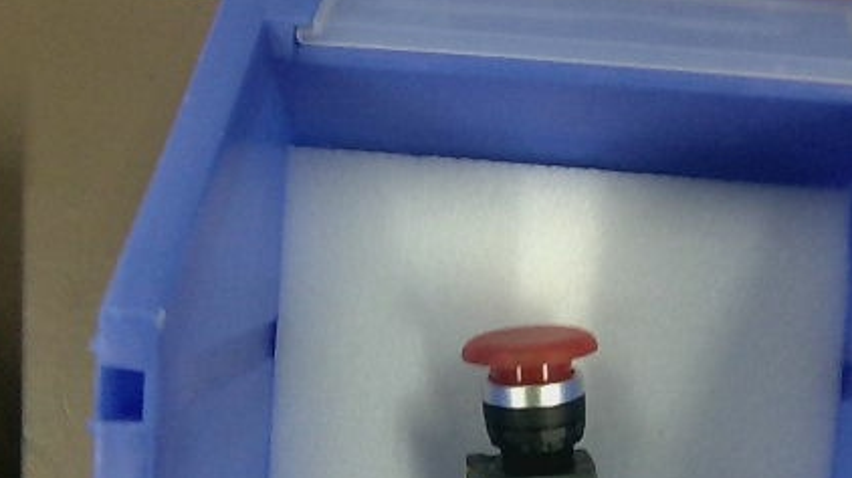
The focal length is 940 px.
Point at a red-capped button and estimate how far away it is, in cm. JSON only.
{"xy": [521, 353], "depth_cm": 25.8}
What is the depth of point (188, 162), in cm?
20.5
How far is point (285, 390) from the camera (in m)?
0.287
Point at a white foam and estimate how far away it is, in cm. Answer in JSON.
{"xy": [709, 283], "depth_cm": 28.5}
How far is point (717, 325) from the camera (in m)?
0.286
